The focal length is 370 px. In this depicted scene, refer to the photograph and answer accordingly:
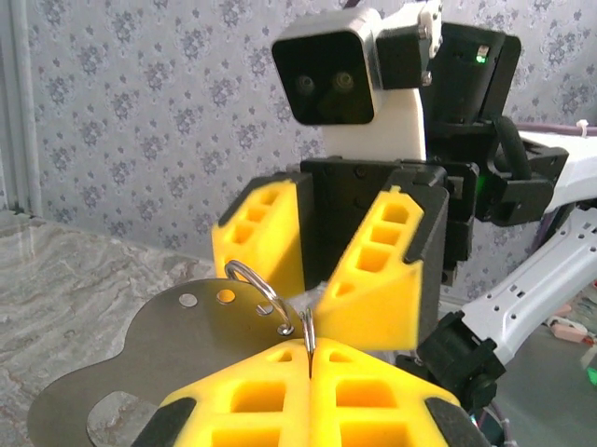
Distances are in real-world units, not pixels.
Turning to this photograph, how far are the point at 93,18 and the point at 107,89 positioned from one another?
0.113 meters

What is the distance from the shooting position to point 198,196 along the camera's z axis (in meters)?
0.720

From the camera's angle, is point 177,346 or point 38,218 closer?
point 177,346

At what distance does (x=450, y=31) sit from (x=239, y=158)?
53.0 centimetres

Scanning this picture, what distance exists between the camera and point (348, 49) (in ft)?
0.465

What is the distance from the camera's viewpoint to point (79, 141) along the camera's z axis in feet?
2.263

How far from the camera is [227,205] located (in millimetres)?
724

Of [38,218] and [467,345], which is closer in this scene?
[467,345]

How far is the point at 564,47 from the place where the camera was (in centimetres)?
57.6

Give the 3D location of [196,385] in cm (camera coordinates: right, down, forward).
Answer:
(-2.0, 3.0, 6.8)

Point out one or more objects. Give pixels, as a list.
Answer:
- keyring (265, 287)

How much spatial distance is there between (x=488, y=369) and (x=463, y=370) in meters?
0.030

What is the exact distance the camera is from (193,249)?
767 millimetres

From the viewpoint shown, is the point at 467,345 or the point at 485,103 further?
the point at 467,345

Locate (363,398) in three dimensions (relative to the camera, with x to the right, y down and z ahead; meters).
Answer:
(0.012, 0.035, 0.072)

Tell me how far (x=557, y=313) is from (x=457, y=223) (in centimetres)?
77.5

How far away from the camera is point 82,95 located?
65.4 cm

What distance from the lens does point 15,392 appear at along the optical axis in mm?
383
